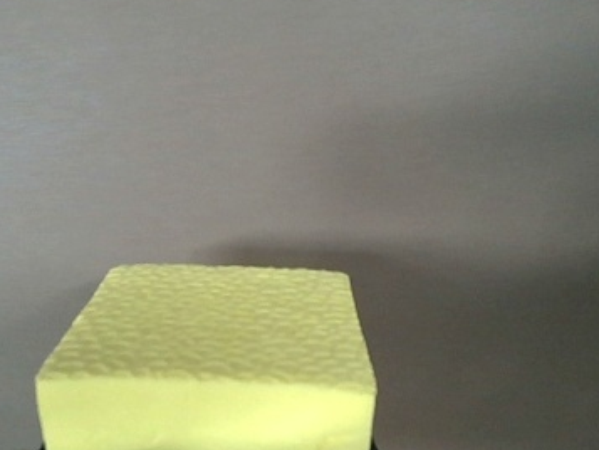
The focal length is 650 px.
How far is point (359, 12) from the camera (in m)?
0.195
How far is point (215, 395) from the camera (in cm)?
11.2
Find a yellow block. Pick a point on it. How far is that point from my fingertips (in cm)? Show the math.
Where the fingertips would meet: at (219, 442), depth ~ 16.4 cm
Yellow block: at (208, 392), depth ~ 11.2 cm
Ahead = object depth - fingertip depth = 11.2 - 16.4 = -5.2 cm
Right of the fingertips ~ 0.1 cm
Down from the fingertips ~ -2.9 cm
Distance = sqrt(ahead**2 + right**2 + down**2) = sqrt((-5.2)**2 + 0.1**2 + (-2.9)**2) = 6.0 cm
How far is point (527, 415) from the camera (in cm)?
20.8
